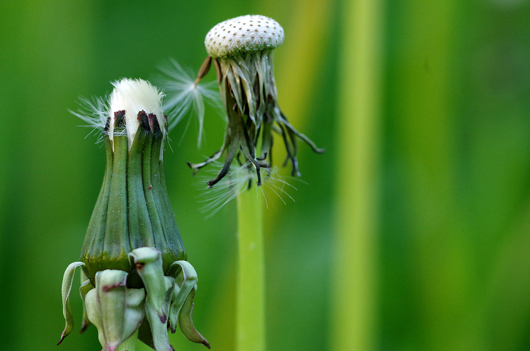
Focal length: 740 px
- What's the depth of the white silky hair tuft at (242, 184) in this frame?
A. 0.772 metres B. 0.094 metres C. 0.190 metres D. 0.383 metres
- B
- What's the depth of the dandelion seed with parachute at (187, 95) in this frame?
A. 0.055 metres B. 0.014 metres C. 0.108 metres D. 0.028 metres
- C
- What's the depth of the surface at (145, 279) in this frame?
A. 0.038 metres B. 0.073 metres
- B
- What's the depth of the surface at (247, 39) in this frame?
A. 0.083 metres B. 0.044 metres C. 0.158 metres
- A
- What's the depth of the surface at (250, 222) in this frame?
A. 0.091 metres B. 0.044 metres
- A
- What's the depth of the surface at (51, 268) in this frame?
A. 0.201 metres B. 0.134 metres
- B
